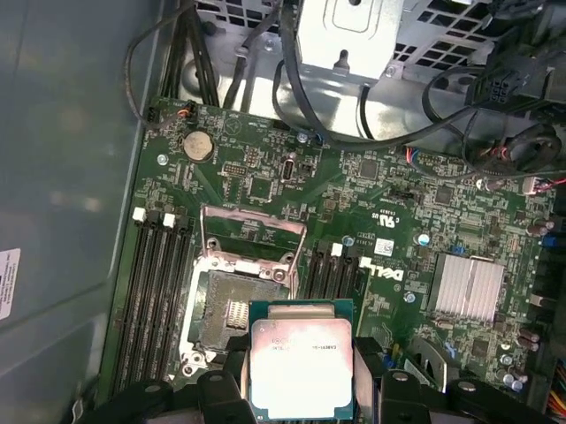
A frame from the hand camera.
Seen from the camera, the spot at (415,173) lies at a depth of 0.258 meters.
The actual distance between the spot at (431,400) and the spot at (470,24) is close to 0.204 meters.
The distance from the spot at (415,173) to the spot at (465,265) is 0.076 meters.
In this image, the depth of the spot at (431,400) is roughly 0.098 meters.
The estimated depth of the spot at (169,368) from the camera is 0.256 meters.
Between the spot at (465,265) and the spot at (470,24), the greater distance from the camera belongs to the spot at (465,265).
Looking through the camera, the spot at (373,72) is about 0.172 meters away.
